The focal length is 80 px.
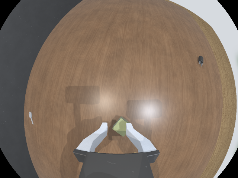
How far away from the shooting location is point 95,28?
0.231 metres

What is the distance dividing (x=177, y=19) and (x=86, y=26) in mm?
458

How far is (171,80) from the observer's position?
0.185 metres

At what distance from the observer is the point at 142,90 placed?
18.3 centimetres

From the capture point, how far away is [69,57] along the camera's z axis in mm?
209

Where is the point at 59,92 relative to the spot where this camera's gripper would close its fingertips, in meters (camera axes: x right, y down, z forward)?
(-0.163, -0.054, 0.060)

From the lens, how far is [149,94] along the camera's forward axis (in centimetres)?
18.0

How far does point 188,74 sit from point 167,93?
0.105 m

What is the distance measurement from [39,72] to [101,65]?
0.862ft

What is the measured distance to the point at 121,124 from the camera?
0.473ft

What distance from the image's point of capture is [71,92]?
187 millimetres

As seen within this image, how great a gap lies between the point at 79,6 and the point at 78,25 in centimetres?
29.4

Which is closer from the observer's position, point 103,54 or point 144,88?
point 144,88

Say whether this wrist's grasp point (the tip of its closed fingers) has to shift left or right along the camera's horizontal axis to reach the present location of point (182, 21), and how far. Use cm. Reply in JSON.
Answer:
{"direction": "right", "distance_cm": 35.6}

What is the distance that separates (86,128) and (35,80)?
0.279 meters

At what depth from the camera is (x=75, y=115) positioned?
176 millimetres

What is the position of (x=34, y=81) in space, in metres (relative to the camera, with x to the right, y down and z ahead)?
(-0.338, -0.030, 0.202)

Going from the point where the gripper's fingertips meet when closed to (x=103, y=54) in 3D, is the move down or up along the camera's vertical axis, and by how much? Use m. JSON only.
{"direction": "up", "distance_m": 0.154}

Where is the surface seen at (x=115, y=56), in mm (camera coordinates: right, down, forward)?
(-9, -85, 202)

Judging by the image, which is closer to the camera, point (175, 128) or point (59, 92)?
point (175, 128)

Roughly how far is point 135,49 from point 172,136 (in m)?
0.253

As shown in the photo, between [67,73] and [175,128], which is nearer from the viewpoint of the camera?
[175,128]

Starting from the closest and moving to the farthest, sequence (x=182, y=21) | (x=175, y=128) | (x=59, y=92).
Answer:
(x=175, y=128), (x=59, y=92), (x=182, y=21)

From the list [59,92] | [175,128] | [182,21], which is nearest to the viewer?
[175,128]

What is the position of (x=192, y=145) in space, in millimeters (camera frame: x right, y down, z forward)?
(232, 180, 142)

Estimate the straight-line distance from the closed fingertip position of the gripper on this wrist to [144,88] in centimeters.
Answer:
10.4

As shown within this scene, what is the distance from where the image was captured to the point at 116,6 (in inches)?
10.52
